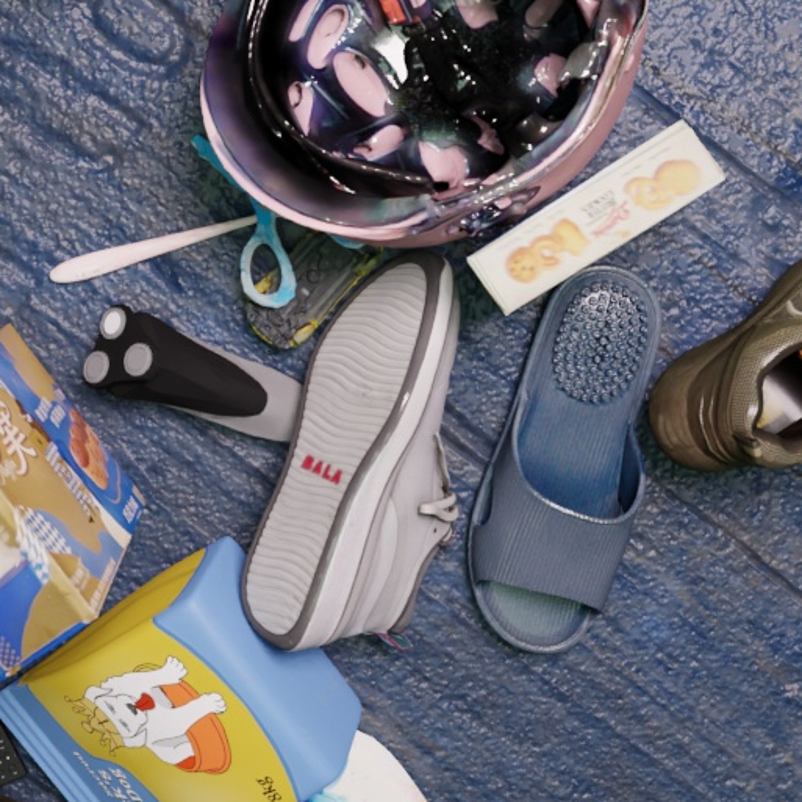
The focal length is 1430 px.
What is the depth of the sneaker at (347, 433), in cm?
91.4
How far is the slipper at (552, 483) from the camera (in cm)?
91.4
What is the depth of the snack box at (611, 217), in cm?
85.5
